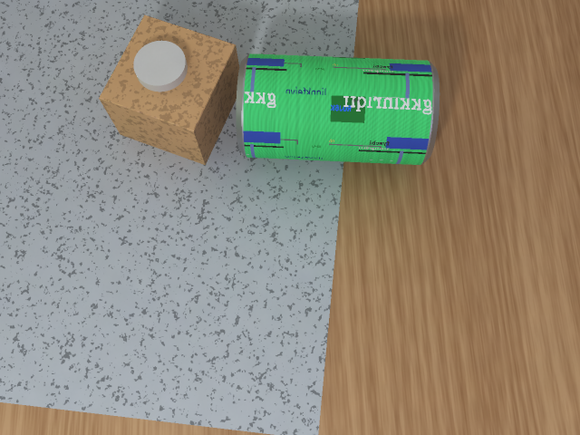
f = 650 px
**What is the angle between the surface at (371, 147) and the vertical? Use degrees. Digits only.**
19

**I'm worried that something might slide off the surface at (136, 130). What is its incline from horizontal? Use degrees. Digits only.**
90

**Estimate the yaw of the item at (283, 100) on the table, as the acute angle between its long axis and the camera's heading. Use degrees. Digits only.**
84

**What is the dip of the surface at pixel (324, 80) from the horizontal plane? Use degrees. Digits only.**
3

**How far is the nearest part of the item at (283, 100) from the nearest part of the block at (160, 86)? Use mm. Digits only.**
6

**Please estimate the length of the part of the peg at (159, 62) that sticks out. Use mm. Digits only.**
7

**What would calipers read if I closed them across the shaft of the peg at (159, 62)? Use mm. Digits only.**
32

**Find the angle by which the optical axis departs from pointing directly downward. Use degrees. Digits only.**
19

